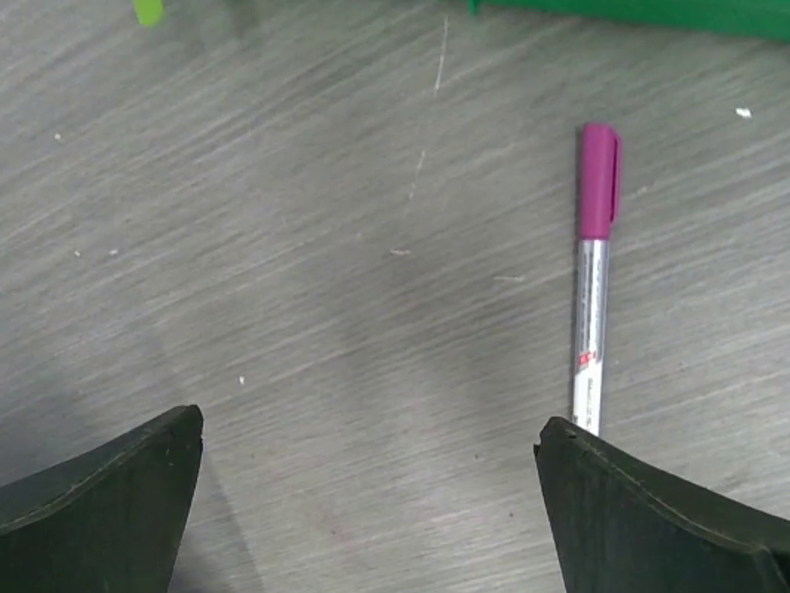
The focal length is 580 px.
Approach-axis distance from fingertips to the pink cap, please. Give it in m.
The pink cap is 0.115 m ahead.
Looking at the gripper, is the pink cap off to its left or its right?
My answer: right.
